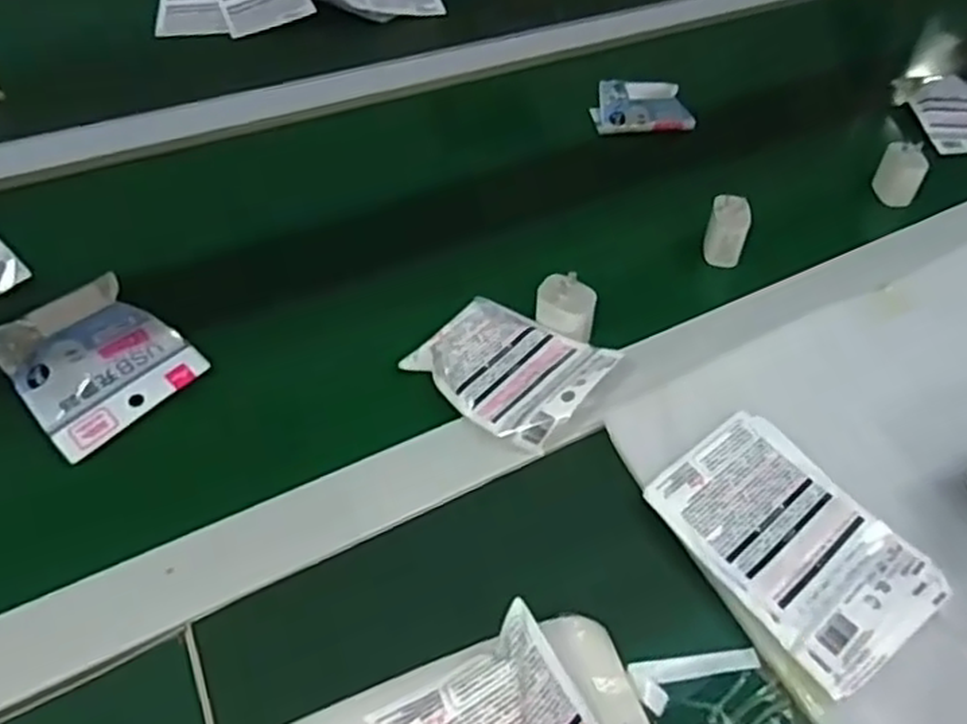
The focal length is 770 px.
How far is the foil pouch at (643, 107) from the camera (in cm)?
80.9
